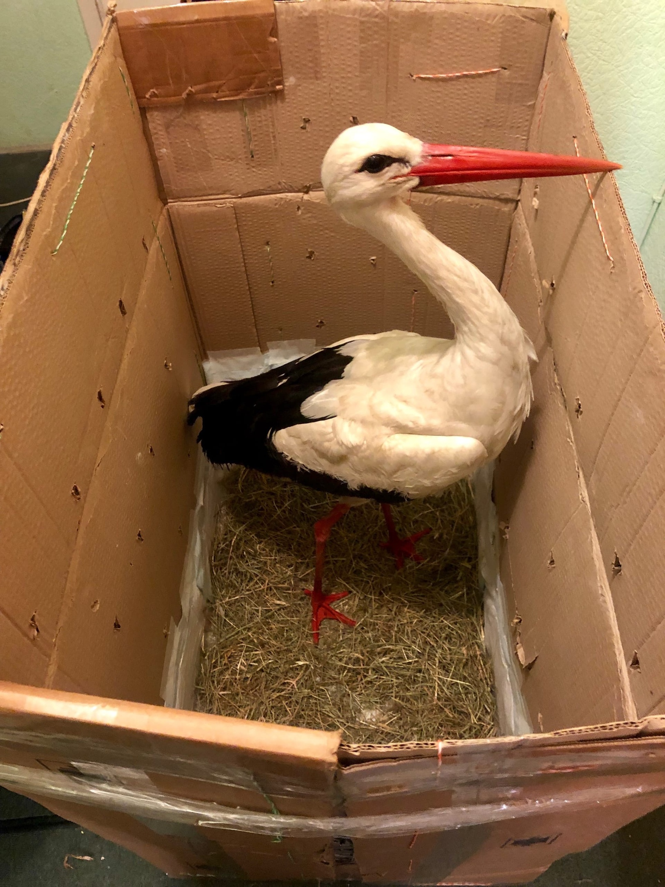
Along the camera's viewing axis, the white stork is 107.7 cm out.
